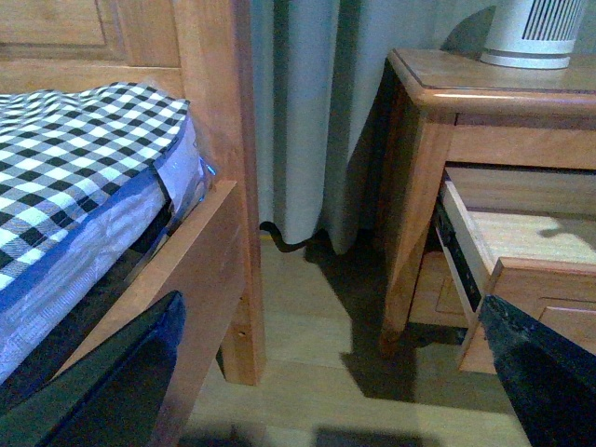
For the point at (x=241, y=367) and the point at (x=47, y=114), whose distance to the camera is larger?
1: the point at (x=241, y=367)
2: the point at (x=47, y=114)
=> 1
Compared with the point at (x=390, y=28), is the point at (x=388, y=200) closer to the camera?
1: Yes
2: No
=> 2
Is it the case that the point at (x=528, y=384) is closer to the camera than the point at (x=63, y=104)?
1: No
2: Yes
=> 2
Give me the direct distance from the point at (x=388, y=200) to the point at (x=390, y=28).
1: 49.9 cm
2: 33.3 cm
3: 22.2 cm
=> 2
